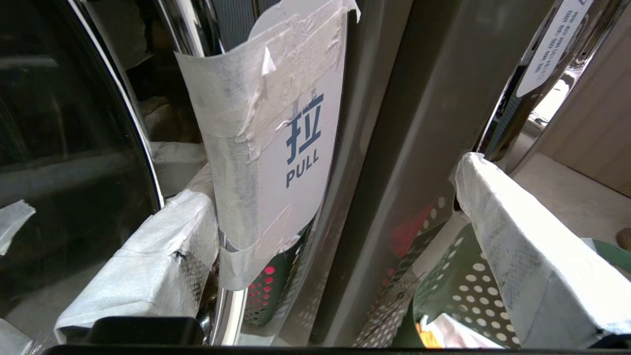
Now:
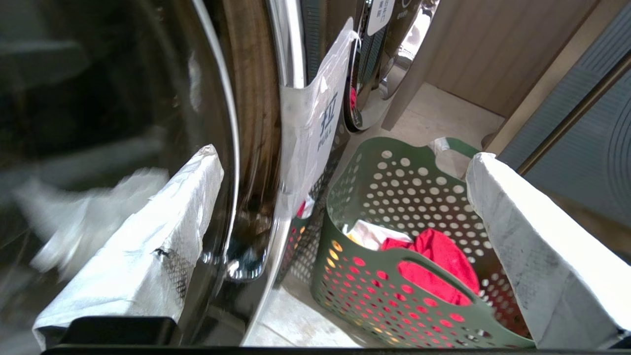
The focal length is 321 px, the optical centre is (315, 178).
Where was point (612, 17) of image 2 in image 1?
out of view
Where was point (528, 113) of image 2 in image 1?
out of view
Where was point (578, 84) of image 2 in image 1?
out of view
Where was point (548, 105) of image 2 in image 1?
out of view
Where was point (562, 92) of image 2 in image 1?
out of view
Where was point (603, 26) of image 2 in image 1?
out of view
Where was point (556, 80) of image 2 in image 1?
out of view
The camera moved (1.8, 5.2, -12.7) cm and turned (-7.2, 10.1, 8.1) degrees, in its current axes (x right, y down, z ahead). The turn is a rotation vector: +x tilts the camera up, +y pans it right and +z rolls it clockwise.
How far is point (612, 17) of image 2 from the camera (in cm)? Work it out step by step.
Match in image 1: out of view, so can't triangulate
Depth ≈ 65.0 cm
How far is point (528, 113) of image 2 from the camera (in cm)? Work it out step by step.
Match in image 1: out of view, so can't triangulate
Depth ≈ 80.8 cm
